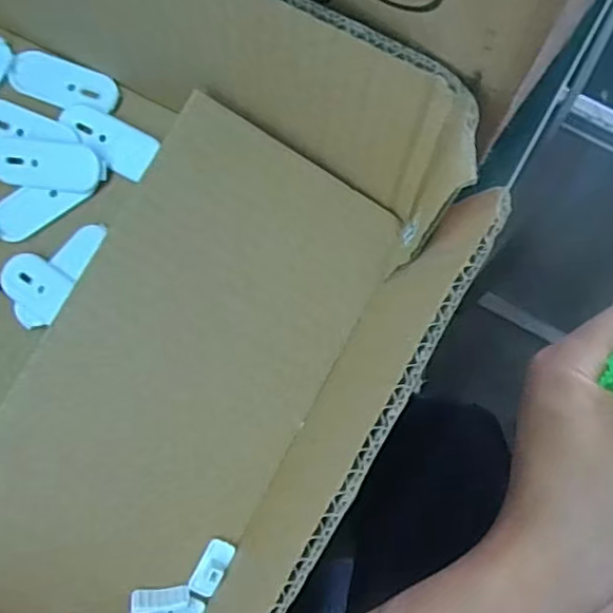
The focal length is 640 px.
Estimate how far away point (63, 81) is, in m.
0.271
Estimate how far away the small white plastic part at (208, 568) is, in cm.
23.2
